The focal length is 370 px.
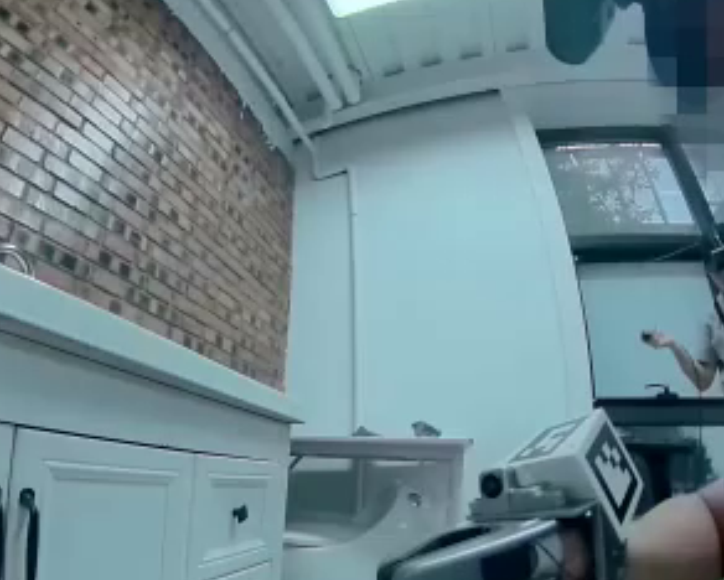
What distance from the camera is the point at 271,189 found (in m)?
2.03

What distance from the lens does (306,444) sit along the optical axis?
113.9cm

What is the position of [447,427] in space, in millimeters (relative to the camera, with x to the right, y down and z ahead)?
(376, 551, 1532)

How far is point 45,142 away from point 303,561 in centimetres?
135.8

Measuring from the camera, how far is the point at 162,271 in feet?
3.66

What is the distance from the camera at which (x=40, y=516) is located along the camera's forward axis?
241mm

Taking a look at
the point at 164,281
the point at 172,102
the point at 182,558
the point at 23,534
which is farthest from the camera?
the point at 172,102

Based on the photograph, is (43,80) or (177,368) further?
(43,80)

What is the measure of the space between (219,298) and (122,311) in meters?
0.50

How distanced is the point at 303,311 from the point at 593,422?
1.79 meters

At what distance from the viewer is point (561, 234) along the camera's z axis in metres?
1.80

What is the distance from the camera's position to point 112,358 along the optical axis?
0.37m

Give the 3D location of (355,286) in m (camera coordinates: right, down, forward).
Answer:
(-0.030, -0.019, 1.943)

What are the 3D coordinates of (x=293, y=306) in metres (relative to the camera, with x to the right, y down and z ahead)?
(-0.353, 0.078, 1.987)

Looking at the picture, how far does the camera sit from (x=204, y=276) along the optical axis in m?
1.33

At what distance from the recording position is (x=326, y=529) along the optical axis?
108.1 centimetres

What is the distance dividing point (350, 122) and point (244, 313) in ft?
5.11

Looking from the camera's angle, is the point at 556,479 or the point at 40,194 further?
the point at 40,194

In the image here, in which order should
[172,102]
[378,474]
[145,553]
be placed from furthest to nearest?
1. [378,474]
2. [172,102]
3. [145,553]

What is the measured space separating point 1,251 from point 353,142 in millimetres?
2095

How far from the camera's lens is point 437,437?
41.53 inches

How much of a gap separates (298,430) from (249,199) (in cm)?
112.9

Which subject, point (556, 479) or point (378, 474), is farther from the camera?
point (378, 474)
